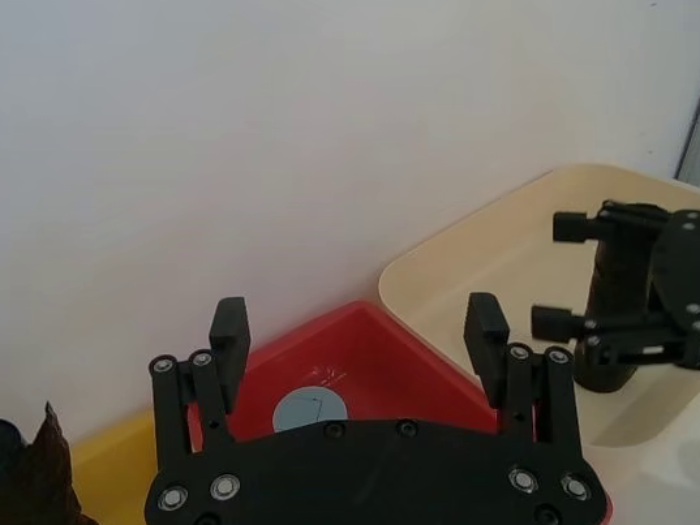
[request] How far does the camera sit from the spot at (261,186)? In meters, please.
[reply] Roughly 0.365 meters
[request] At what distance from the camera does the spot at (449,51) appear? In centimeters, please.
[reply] Roughly 42.6 centimeters
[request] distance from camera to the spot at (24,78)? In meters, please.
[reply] Roughly 0.244 meters
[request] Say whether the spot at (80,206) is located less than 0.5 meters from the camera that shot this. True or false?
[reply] True
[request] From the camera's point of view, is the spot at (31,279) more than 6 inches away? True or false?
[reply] True
